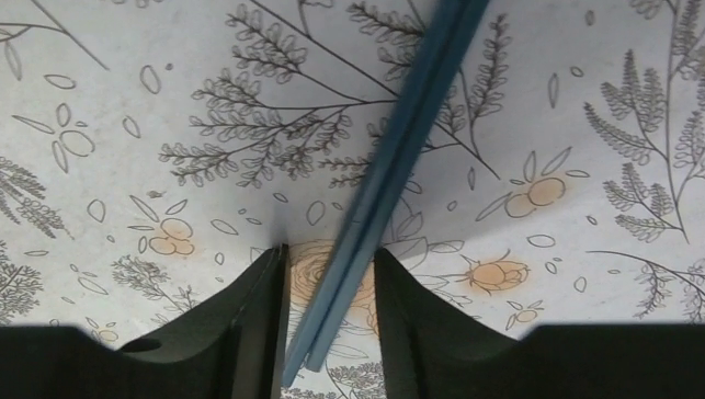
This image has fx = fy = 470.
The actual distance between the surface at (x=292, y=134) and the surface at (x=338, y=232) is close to 3.8 cm.
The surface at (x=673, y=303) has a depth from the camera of 17.5 cm.
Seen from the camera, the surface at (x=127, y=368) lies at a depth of 4.0 cm.
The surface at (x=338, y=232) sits 14.3 cm from the camera.
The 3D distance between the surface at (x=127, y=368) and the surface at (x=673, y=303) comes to 19.4 cm.
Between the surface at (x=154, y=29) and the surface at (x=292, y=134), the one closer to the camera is the surface at (x=154, y=29).
